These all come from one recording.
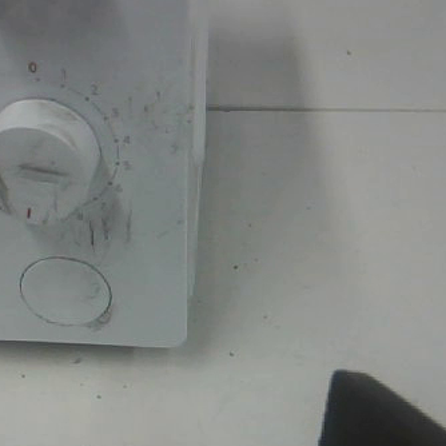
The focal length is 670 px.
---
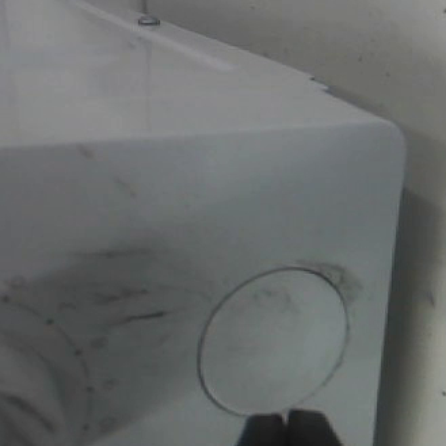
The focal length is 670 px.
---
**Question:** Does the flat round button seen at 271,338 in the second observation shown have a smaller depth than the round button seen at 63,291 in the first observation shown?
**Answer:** yes

